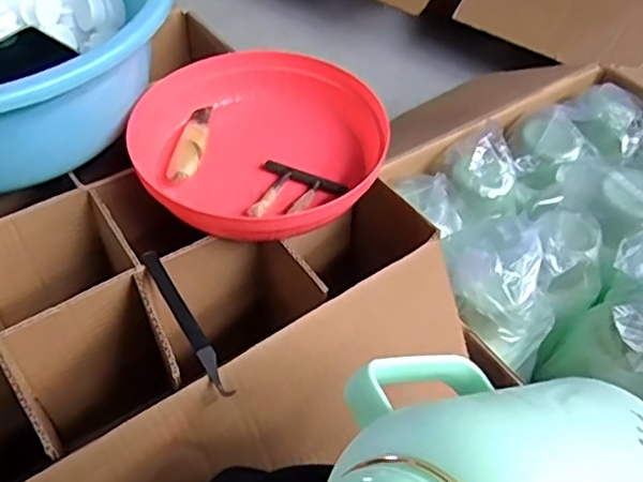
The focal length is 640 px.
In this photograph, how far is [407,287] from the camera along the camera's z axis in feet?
1.76

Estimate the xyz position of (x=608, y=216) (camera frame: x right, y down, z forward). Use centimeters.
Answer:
(36.0, -3.0, 80.0)

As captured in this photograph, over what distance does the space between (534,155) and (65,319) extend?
0.64 metres

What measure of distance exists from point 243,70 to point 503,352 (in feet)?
1.34

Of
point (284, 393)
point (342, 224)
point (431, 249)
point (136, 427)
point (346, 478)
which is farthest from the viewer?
point (342, 224)

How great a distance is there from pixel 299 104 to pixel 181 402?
0.32 metres

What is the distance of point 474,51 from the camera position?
1.44 metres

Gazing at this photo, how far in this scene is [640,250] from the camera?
0.70 meters

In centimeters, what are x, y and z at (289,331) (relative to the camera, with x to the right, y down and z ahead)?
(-2.4, 6.9, 48.2)

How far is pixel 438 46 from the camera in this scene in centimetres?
149.3

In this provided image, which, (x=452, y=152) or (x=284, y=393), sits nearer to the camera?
(x=284, y=393)

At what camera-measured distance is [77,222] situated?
57.8 centimetres

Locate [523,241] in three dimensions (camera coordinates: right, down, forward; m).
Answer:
(0.223, 0.001, 0.704)

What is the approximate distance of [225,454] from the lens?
0.46 m

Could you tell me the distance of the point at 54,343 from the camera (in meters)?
0.49

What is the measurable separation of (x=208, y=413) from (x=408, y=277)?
0.651 ft

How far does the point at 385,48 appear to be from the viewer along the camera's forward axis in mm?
1583

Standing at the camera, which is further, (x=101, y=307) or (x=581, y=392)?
(x=101, y=307)

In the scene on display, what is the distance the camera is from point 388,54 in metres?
1.58

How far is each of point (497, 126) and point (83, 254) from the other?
1.772ft

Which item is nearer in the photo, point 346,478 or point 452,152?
point 346,478

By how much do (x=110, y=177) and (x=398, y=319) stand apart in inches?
11.37

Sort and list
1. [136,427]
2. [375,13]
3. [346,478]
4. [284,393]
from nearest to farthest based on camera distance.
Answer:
[346,478], [136,427], [284,393], [375,13]
